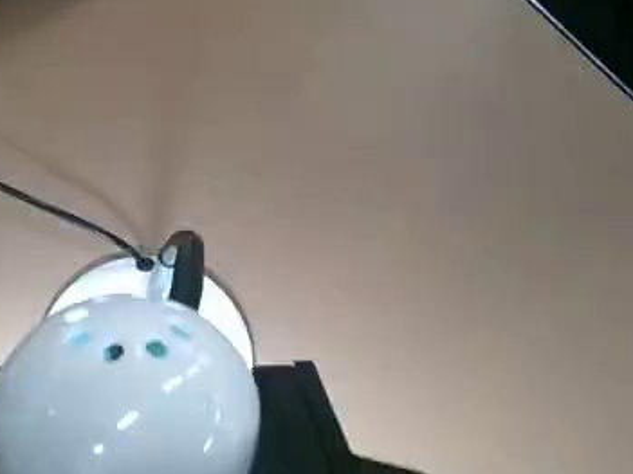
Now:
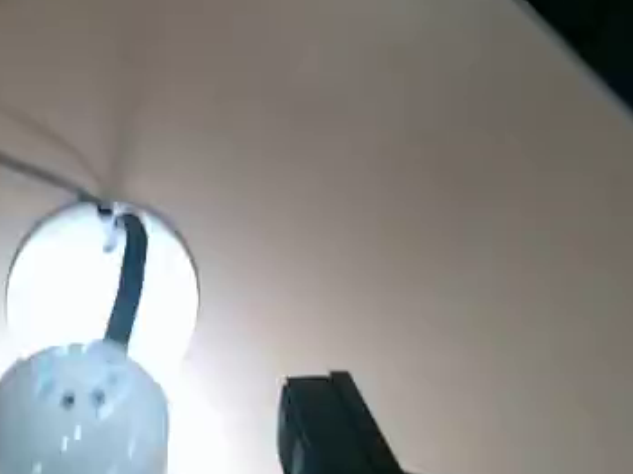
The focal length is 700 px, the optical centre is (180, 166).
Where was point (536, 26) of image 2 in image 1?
[613, 86]
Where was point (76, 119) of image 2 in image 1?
[117, 167]
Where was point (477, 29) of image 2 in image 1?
[549, 88]
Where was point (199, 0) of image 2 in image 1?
[251, 47]
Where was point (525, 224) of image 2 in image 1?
[614, 302]
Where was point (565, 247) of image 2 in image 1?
out of view
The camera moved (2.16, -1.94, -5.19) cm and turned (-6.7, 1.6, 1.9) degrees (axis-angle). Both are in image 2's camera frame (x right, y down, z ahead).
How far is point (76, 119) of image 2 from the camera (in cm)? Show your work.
In image 1: (117, 167)
Lens distortion: small
Corrected for the turn = (117, 167) rotated by (6.7, -1.6, -1.9) degrees = (95, 87)
Parallax in y = 87 − 119 = -32 px
Pixels from centre = 87 − 166 = -79 px
Depth = (focal length × move down − pixels from centre × move ahead) ÷ parallax = (700 × (-1.94) − (-79) × (-5.19)) ÷ (-32) = (-1358 − 410.01) ÷ (-32) = -1768.01 ÷ (-32) = 55.3 cm
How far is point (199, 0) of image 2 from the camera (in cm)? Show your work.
In image 1: (251, 47)
Lens distortion: small
Corrected for the turn = (251, 47) rotated by (6.7, -1.6, -1.9) degrees = (228, -41)
Parallax in y = -41 − 0 = -41 px
Pixels from centre = -41 − 166 = -207 px
Depth = (focal length × move down − pixels from centre × move ahead) ÷ parallax = (700 × (-1.94) − (-207) × (-5.19)) ÷ (-41) = (-1358 − 1074.33) ÷ (-41) = -2432.33 ÷ (-41) = 59.3 cm
